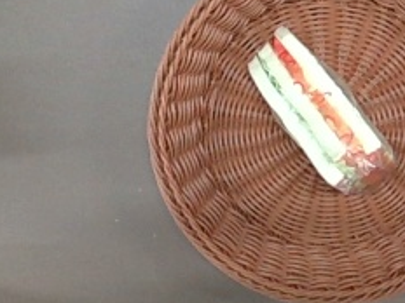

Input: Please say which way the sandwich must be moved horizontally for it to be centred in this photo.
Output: Left.
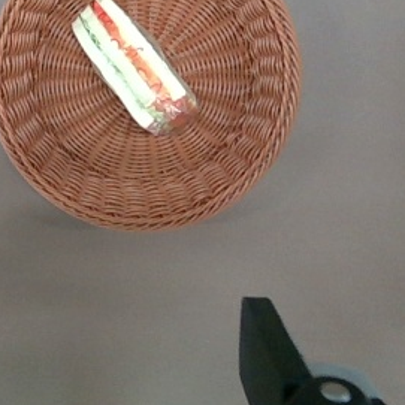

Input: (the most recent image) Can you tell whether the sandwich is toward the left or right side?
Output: Left.
